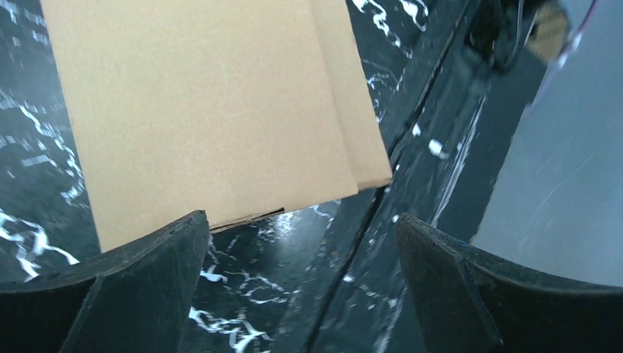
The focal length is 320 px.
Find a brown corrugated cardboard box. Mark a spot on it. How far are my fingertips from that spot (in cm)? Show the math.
Where the fingertips would meet: at (300, 217), depth ≈ 14.9 cm
Brown corrugated cardboard box: at (219, 106), depth ≈ 22.2 cm
Ahead = object depth − fingertip depth = 22.2 − 14.9 = 7.3 cm
Right of the fingertips ≈ -5.8 cm
Down from the fingertips ≈ -6.9 cm
Total distance = √(ahead² + right² + down²) = √(7.3² + (-5.8)² + (-6.9)²) = 11.6 cm
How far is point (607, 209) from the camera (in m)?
0.403
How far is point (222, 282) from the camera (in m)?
0.273
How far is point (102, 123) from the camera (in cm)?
20.1
